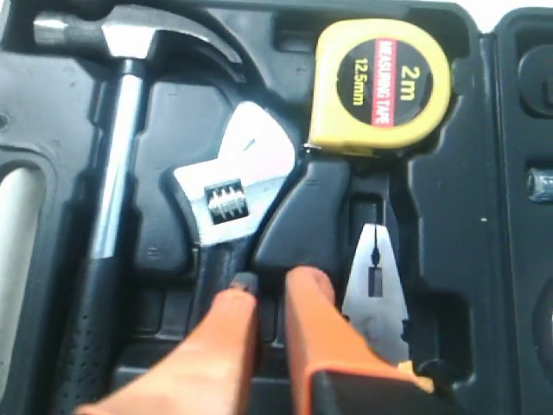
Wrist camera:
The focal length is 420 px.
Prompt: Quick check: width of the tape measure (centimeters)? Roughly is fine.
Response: I'd say 5 centimeters.

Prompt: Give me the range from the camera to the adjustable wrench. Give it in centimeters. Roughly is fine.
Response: Somewhere near 17 centimeters.

